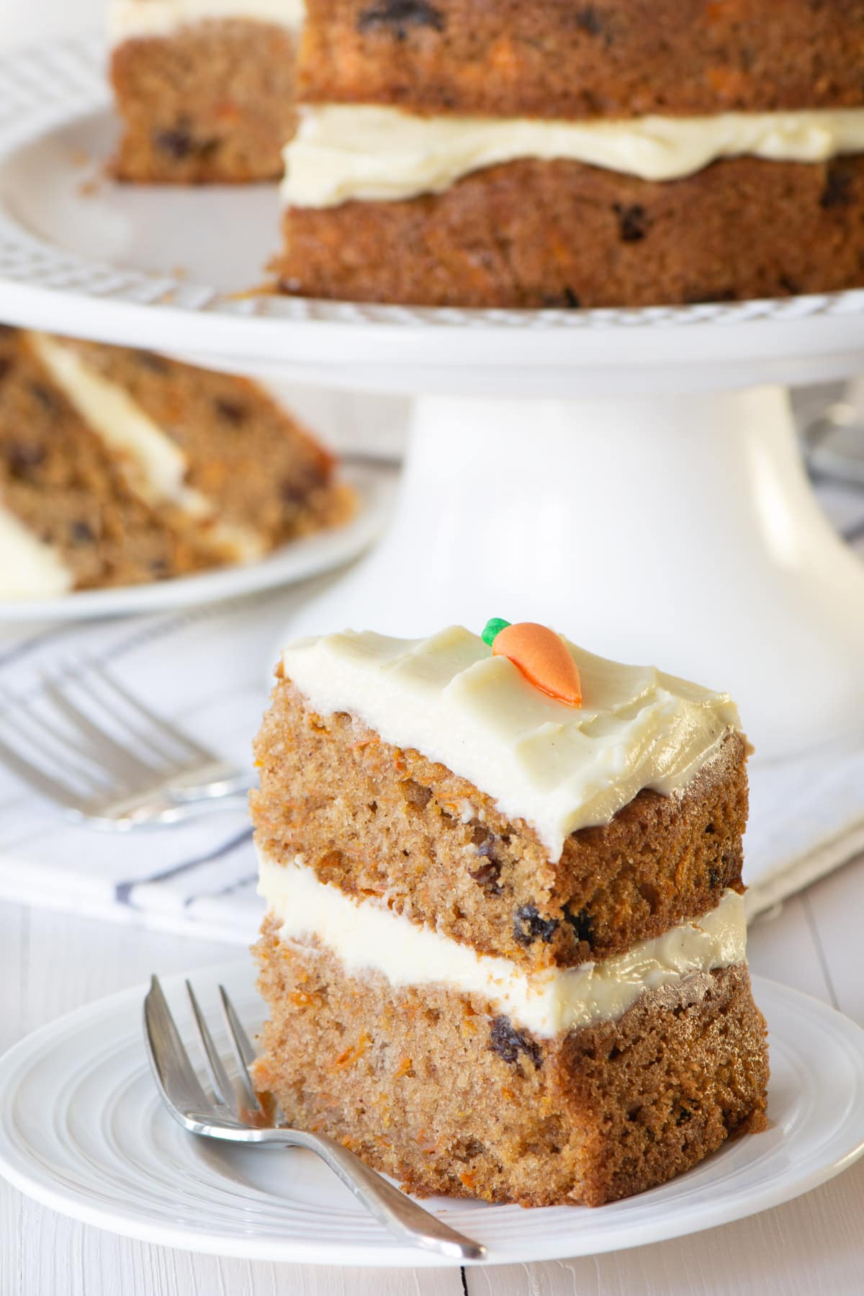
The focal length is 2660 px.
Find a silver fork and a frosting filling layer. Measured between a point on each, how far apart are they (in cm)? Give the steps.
Silver fork: at (263, 1132), depth ≈ 43.3 cm
Frosting filling layer: at (491, 973), depth ≈ 42.5 cm
Gap in the image plane ≈ 4.6 cm
Depth gap = 43.3 − 42.5 = 0.8 cm
Straight-line distance = √(gap in the image plane² + depth gap²) = √(4.6² + 0.8²) = 4.7 cm
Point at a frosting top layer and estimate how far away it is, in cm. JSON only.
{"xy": [520, 723], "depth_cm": 42.1}
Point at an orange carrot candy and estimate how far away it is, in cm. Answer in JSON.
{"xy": [536, 657], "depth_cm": 43.4}
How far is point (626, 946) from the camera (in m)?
0.42
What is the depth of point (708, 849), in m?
0.44
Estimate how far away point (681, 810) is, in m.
0.43
